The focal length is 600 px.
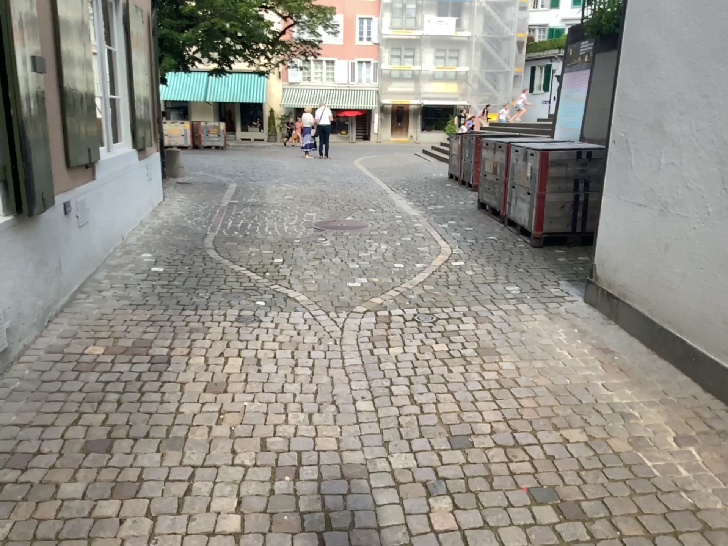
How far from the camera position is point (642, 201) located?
11.7 feet

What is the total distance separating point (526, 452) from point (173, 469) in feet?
4.69

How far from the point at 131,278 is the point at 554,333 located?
9.99ft

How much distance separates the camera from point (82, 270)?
4.27 m

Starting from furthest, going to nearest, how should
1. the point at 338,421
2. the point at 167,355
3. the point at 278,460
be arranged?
1. the point at 167,355
2. the point at 338,421
3. the point at 278,460

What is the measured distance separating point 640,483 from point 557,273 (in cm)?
272

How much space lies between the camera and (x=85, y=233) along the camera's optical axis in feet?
14.2

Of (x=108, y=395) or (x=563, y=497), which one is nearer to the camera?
(x=563, y=497)

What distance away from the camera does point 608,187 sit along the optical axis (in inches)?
153

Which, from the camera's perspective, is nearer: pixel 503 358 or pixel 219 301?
pixel 503 358

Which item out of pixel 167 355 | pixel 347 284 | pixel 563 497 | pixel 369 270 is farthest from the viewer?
pixel 369 270

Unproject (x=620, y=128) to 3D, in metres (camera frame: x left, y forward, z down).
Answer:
(-1.64, 3.77, -0.91)

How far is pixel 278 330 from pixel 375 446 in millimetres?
1409

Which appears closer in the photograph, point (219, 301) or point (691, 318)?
point (691, 318)

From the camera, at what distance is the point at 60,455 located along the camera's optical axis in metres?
2.39

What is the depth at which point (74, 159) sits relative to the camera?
14.1 ft

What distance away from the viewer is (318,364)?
3.33 m

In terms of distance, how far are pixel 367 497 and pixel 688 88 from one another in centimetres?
263

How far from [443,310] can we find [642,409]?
1543mm

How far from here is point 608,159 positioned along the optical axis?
3.91 metres

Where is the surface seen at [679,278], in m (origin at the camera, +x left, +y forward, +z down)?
(-1.71, 3.20, 0.03)

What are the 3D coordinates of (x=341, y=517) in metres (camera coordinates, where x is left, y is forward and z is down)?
(0.06, 2.13, 0.86)

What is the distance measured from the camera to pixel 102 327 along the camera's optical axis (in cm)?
366
